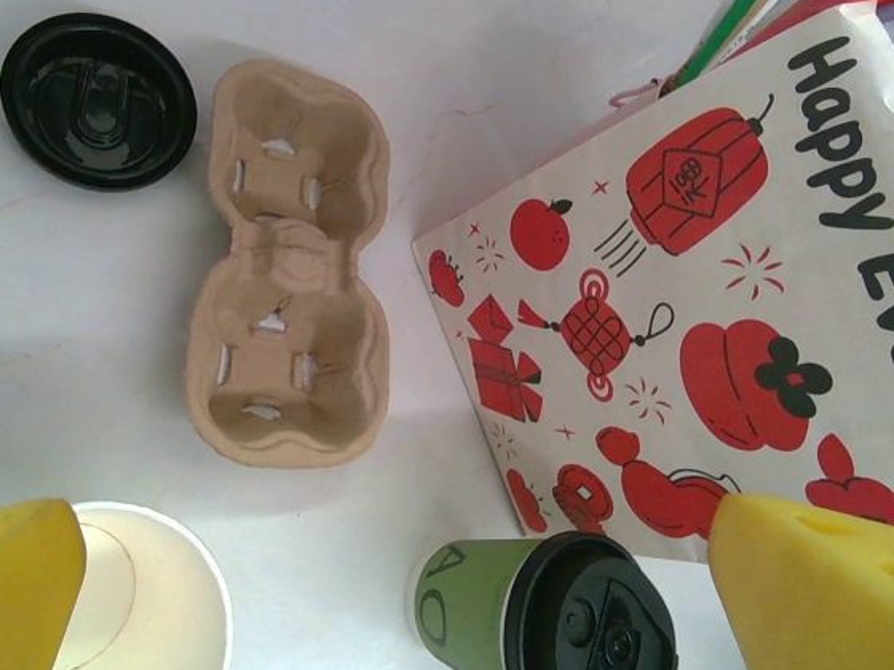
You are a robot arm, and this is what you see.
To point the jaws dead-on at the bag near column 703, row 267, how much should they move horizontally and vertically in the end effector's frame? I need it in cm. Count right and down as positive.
+12.8, +2.8

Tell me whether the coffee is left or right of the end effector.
right

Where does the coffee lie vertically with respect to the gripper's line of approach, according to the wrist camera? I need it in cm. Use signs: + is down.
+16.0

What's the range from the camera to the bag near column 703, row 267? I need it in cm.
25.6

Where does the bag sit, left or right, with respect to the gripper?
right

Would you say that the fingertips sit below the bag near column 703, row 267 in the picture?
yes

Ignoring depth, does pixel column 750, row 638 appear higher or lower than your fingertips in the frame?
lower

